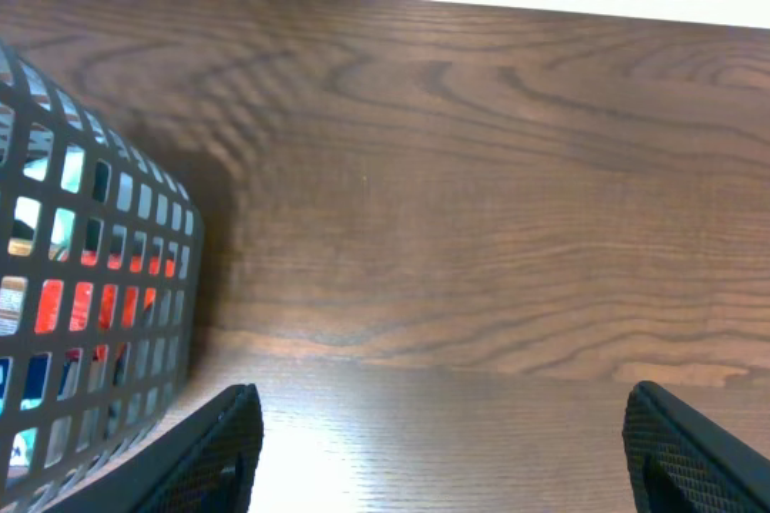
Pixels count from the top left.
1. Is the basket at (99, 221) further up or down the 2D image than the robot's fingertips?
Up.
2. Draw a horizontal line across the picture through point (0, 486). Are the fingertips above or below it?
Above.
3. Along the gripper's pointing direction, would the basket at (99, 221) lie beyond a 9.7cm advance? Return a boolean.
True
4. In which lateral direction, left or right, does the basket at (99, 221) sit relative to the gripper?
Left.
